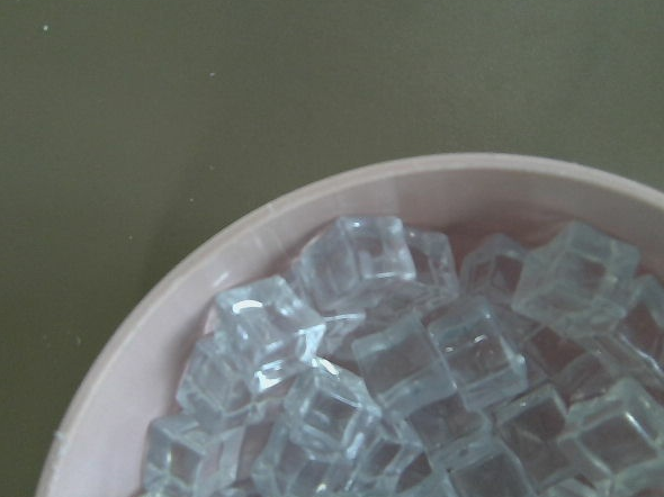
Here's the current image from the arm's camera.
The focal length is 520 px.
**Question:** Length of the straight line joining the spot at 464,457 and the spot at 398,218? In centimeters, please.
**Answer:** 8.1

**Question:** Is the spot at 464,457 more remote from the camera than the spot at 420,125?
**Answer:** Nope

**Question:** Camera-to-spot at 469,150 range? In centimeters, please.
**Answer:** 21.9

